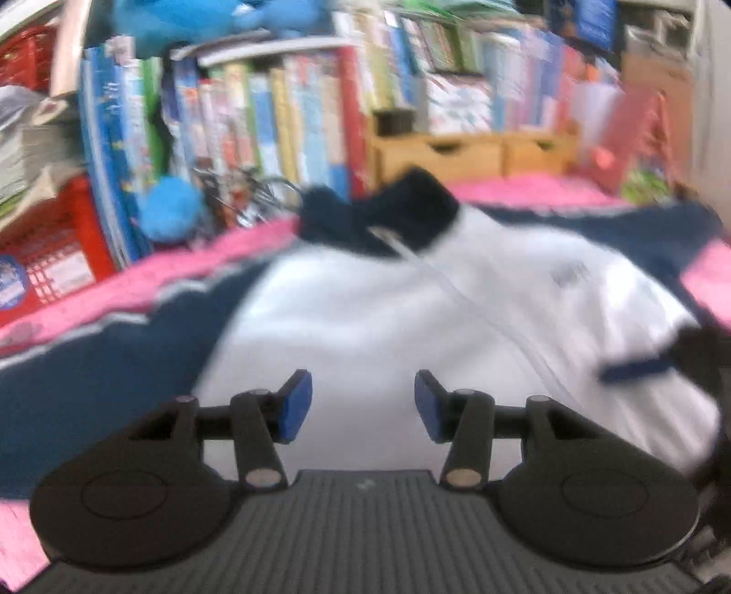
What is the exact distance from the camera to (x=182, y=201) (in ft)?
1.024

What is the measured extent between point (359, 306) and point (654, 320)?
230 mm

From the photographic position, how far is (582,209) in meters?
0.395

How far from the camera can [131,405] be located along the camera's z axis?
0.164 meters

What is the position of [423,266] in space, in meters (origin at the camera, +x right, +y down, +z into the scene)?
(0.047, -0.025, 0.274)

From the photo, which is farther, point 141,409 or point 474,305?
point 474,305

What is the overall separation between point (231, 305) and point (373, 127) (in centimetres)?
31.7

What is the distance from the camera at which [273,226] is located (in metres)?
0.368

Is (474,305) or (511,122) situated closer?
(474,305)

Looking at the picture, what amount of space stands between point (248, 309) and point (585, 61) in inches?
30.88

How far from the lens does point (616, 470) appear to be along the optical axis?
4.8 centimetres

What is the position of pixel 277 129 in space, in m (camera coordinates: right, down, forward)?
(-0.112, -0.214, 0.390)

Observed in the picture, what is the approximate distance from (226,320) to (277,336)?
0.044m

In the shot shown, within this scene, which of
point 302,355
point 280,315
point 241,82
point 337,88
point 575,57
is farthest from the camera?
point 575,57

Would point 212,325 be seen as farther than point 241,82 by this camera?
No

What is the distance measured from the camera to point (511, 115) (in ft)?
1.562

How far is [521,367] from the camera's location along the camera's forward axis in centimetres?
17.6

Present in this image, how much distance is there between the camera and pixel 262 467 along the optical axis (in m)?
0.062

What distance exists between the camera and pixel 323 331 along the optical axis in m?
0.209

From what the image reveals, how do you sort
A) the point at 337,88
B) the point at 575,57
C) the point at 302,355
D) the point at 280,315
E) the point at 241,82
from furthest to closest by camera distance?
the point at 575,57
the point at 337,88
the point at 241,82
the point at 280,315
the point at 302,355

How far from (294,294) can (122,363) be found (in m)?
0.140

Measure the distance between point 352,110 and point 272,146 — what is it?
4.67 inches

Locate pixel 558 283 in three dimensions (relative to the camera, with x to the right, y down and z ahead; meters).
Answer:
(0.153, -0.010, 0.240)
